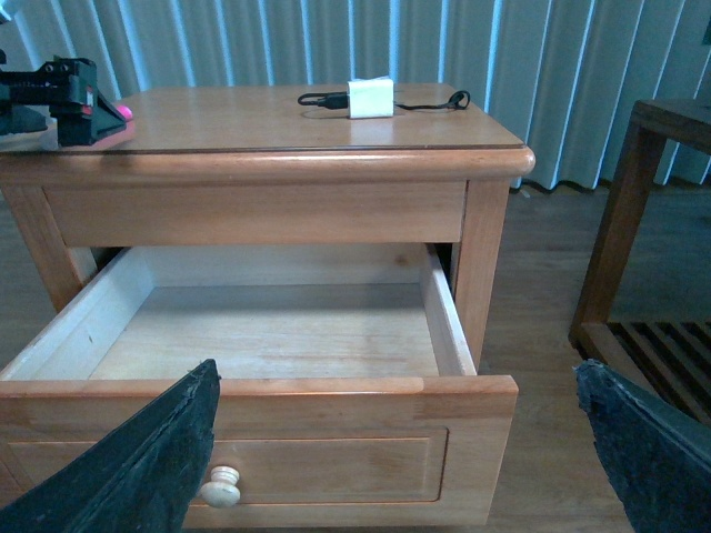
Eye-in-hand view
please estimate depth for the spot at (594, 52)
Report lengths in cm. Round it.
147 centimeters
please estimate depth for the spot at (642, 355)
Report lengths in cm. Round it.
80 centimeters
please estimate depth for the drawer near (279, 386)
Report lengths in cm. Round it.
26 centimeters
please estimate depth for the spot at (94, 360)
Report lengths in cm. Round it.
43 centimeters
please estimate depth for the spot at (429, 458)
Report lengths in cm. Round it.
29 centimeters
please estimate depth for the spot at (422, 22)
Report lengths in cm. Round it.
140 centimeters
